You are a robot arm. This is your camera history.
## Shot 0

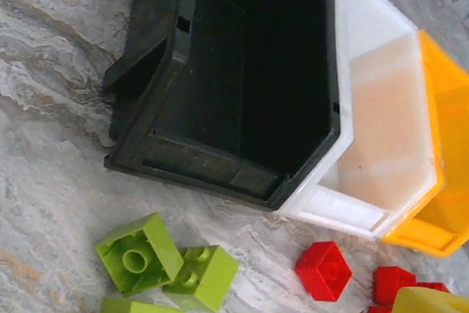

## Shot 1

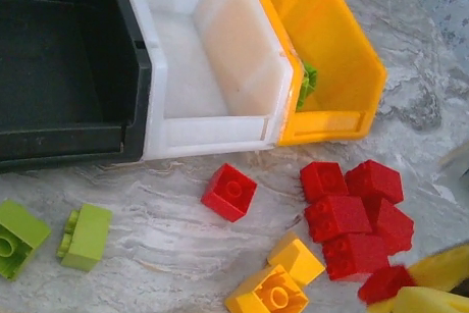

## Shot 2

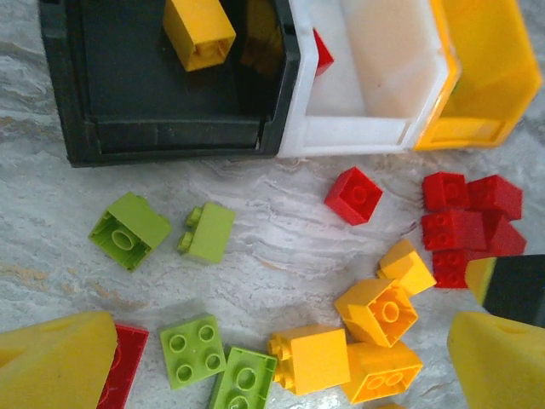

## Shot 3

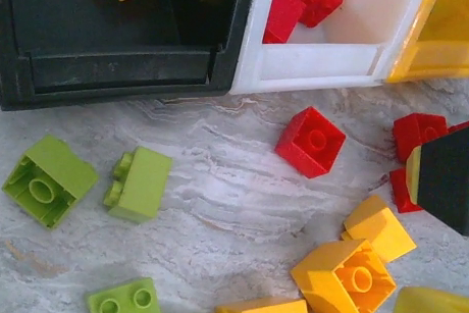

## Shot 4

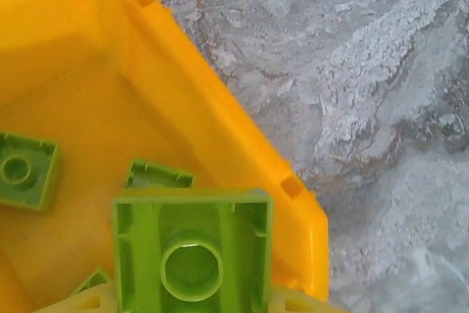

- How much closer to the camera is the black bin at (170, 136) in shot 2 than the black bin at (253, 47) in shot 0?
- 0.123 metres
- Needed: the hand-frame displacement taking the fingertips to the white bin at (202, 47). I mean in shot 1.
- Right: 0.011 metres / up: 0.001 metres / forward: 0.338 metres
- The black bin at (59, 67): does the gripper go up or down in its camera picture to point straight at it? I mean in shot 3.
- Up
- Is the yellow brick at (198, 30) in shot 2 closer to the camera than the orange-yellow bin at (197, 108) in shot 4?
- No
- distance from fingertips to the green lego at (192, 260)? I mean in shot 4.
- About 0.020 metres
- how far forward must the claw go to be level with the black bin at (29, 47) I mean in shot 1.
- About 0.249 metres
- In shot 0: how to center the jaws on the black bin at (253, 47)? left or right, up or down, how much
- Right: 0.047 metres / up: 0.017 metres
